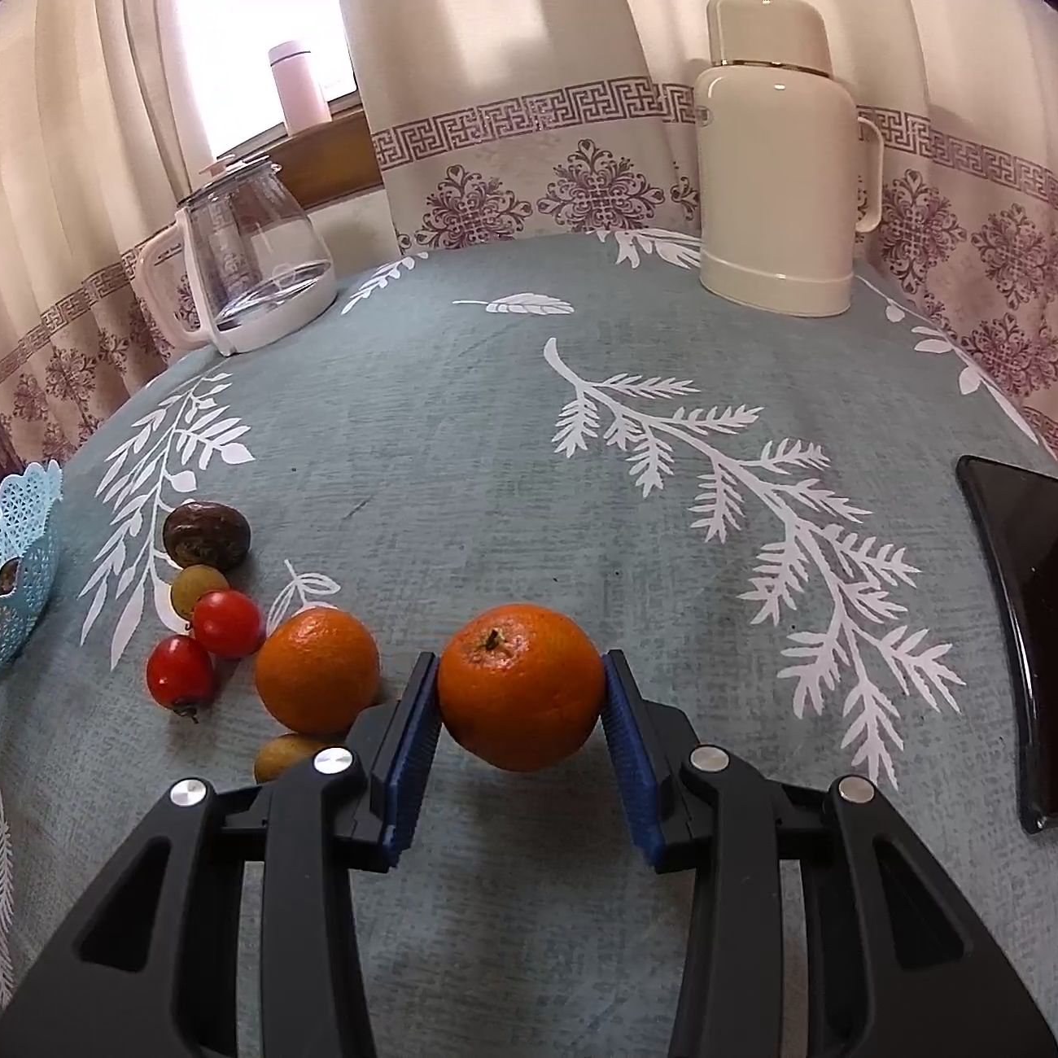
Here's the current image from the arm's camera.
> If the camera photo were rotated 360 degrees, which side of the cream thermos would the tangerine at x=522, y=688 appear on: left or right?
left
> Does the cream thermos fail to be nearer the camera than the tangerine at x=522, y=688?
yes
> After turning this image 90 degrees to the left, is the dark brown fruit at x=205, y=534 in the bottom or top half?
bottom
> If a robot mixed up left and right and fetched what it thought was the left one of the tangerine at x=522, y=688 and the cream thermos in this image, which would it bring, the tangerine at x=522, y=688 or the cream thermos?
the cream thermos
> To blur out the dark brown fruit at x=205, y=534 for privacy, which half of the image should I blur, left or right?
left
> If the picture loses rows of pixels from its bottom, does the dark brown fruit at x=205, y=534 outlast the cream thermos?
no
